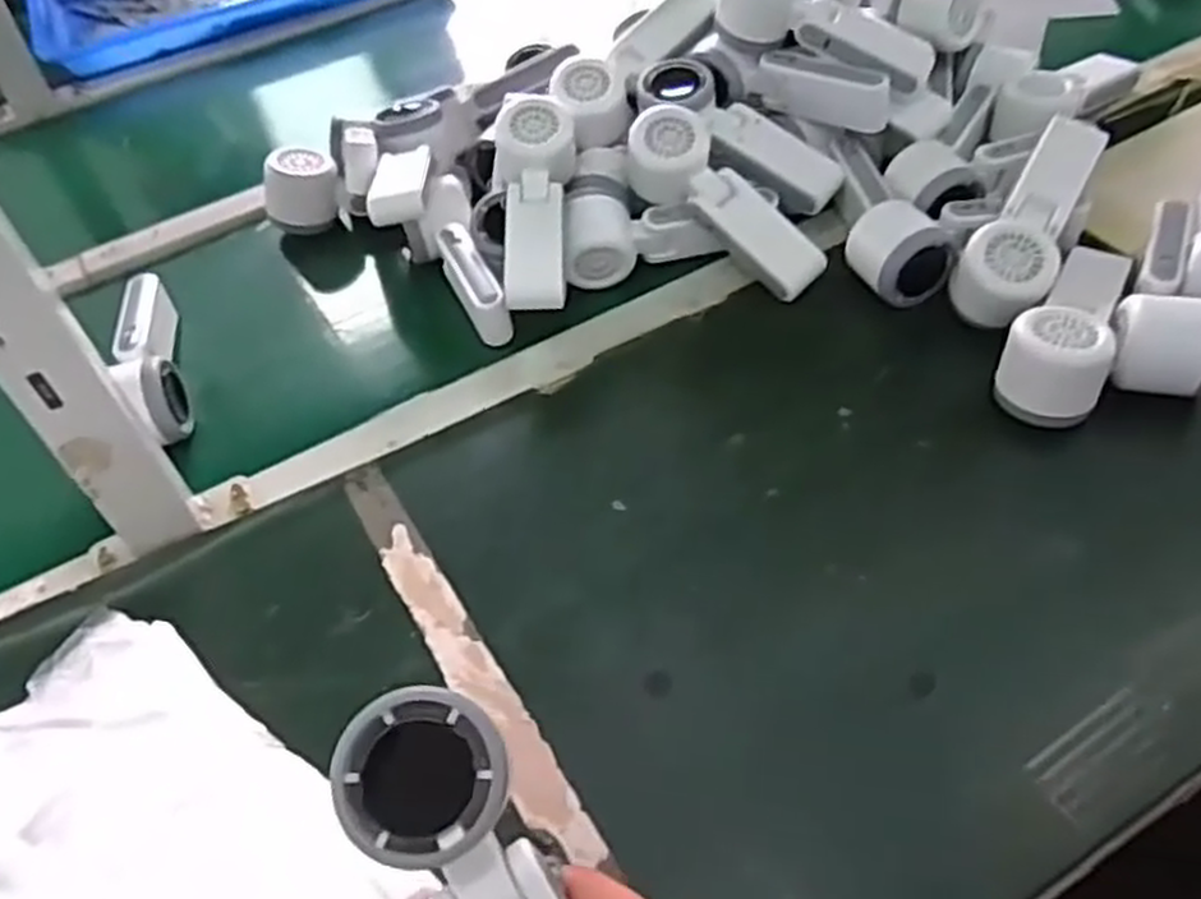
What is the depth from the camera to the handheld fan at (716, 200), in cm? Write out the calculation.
Opposite edges: (635, 119), (795, 298)
Actual span across the view ≈ 17.5 cm
Apparent span = √((795 - 635)² + (298 - 119)²) = 240 px
Focal length ≈ 950 px
Distance from the camera = focal length × actual span / apparent span = 950 × 17.5 / 240 = 69.3 cm
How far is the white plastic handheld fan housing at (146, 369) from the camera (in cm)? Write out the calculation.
Opposite edges: (136, 274), (162, 445)
Actual span across the view ≈ 12.2 cm
Apparent span = √((162 - 136)² + (445 - 274)²) = 173 px
Distance from the camera = focal length × actual span / apparent span = 950 × 12.2 / 173 = 67.0 cm
